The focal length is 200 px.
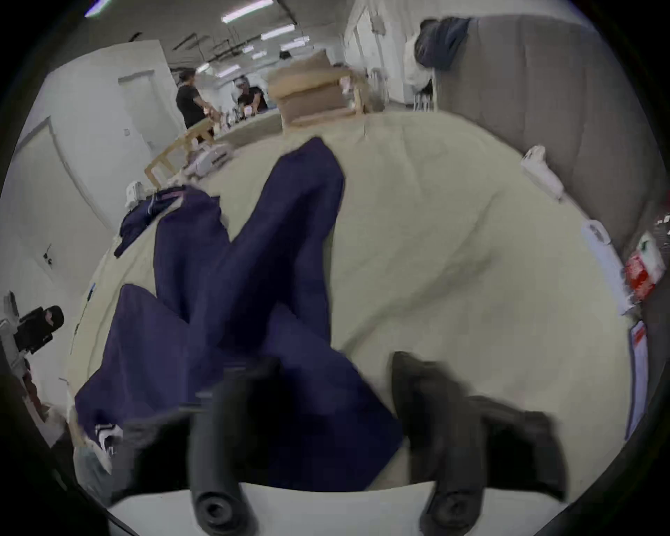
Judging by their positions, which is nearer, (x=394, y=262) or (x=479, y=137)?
(x=394, y=262)

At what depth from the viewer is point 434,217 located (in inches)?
7.49

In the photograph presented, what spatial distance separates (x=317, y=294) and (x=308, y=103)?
3.834ft

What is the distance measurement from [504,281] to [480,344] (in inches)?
2.48

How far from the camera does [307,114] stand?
0.927 metres

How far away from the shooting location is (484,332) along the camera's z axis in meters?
0.113

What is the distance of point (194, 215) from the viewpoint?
0.249m

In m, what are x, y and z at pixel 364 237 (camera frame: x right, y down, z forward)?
(0.029, -0.031, 0.194)

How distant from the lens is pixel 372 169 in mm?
276

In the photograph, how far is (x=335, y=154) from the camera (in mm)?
346

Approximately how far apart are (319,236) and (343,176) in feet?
0.432

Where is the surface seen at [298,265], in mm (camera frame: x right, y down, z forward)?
(-31, -3, 164)

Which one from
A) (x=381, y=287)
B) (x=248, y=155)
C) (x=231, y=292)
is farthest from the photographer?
(x=248, y=155)

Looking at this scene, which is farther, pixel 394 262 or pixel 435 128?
pixel 435 128

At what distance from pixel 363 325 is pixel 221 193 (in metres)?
0.410

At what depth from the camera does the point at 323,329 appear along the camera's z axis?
140 mm

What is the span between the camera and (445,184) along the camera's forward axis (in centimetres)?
22.2

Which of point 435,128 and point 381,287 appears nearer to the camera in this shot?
point 381,287

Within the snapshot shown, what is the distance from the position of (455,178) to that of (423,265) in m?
0.169

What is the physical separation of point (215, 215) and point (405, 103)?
3473mm

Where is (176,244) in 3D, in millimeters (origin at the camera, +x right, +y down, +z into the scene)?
(-210, -32, 206)

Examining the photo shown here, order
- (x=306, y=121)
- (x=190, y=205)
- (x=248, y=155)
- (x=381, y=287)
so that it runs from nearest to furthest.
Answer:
(x=381, y=287)
(x=190, y=205)
(x=248, y=155)
(x=306, y=121)

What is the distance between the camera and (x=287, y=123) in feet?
3.403
